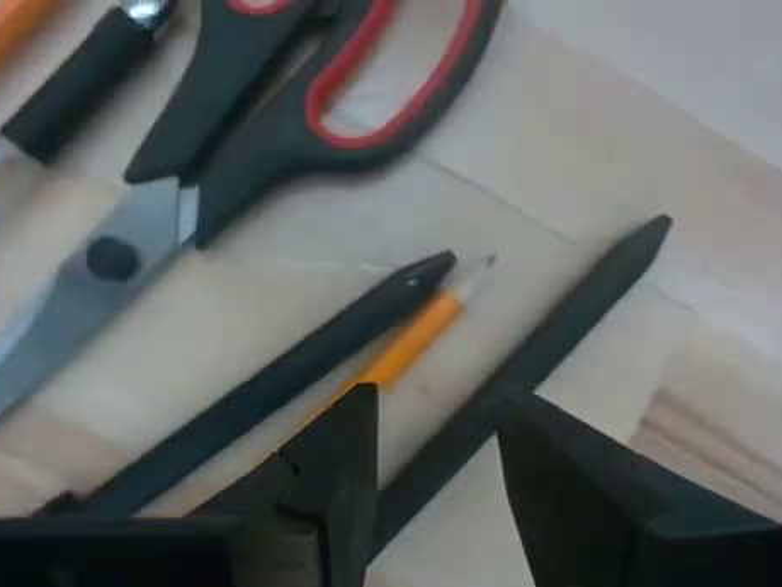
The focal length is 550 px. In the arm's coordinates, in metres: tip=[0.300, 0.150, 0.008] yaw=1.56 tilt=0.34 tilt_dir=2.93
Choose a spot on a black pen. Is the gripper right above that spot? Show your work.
Black pen: at (592, 298)
Going straight down, the gripper lands at: (426, 385)
Error right in the picture ≈ 0.039 m
Error up in the picture ≈ 0.021 m
Picture right, in the arm's axes = (cos(yaw), sin(yaw)) = (cos(1.56), sin(1.56)) = (0.011, 1.000)
Picture up, in the arm's axes = (-sin(yaw), cos(yaw)) = (-1.000, 0.011)
Move = error right × picture right + error up × picture up = 0.039 × (0.011, 1.000) + 0.021 × (-1.000, 0.011) = (-0.021, 0.039) m
New position = tip + move = (0.300, 0.150) + (-0.021, 0.039) = (0.279, 0.189) m
Length of the move = √((-0.021)² + 0.039²) = 0.044 m
Lined up (within 0.02 m)? 0.044 ≥ 0.02, so no
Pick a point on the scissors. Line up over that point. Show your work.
Scissors: at (221, 153)
Going straight down, the gripper lands at: (426, 385)
Error right in the picture ≈ -0.048 m
Error up in the picture ≈ 0.053 m
Picture right, in the arm's axes = (cos(yaw), sin(yaw)) = (cos(1.56), sin(1.56)) = (0.011, 1.000)
Picture up, in the arm's axes = (-sin(yaw), cos(yaw)) = (-1.000, 0.011)
Move = error right × picture right + error up × picture up = -0.048 × (0.011, 1.000) + 0.053 × (-1.000, 0.011) = (-0.054, -0.047) m
New position = tip + move = (0.300, 0.150) + (-0.054, -0.047) = (0.246, 0.103) m
Length of the move = √((-0.054)² + (-0.047)²) = 0.072 m
Lined up already (within 0.02 m)? 0.072 ≥ 0.02, so no
